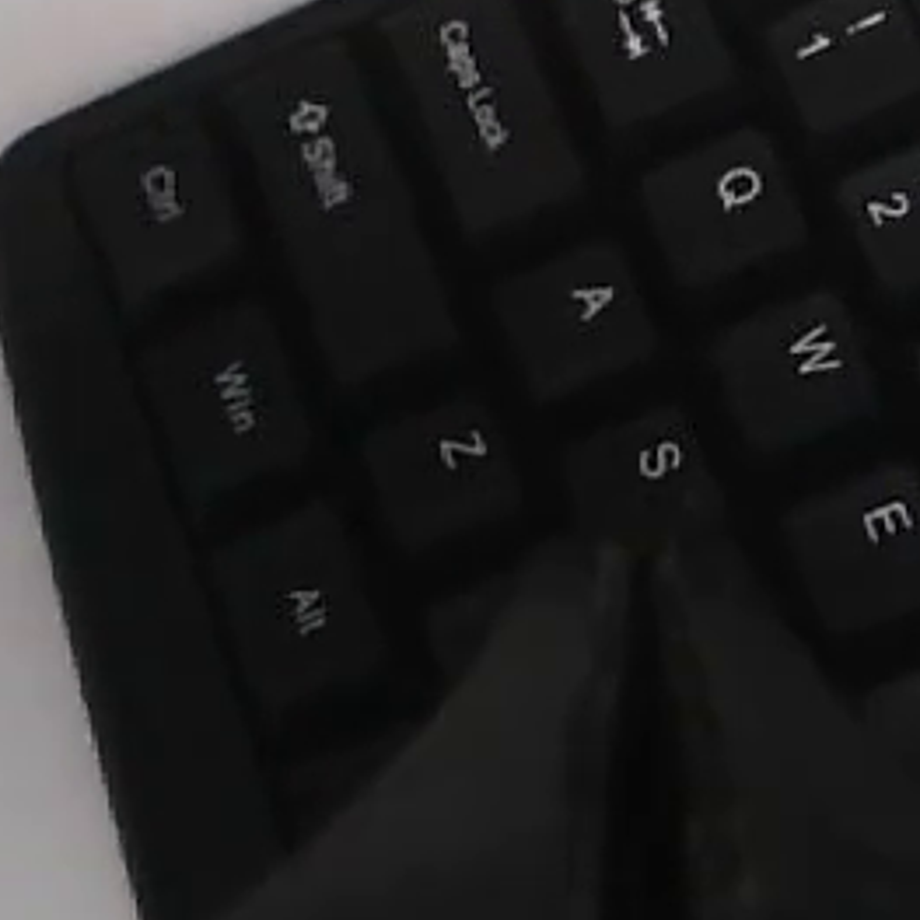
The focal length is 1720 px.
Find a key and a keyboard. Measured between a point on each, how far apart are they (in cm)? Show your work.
Key: at (344, 218), depth ≈ 18.7 cm
Keyboard: at (841, 180), depth ≈ 17.9 cm
Difference across the image ≈ 5.3 cm
Depth difference = 18.7 - 17.9 = 0.8 cm
Total distance = sqrt(difference across the image^2 + depth difference^2) = sqrt(5.3^2 + 0.8^2) = 5.4 cm
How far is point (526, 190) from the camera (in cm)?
18.4
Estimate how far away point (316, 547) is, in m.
0.181
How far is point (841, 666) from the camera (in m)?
0.169
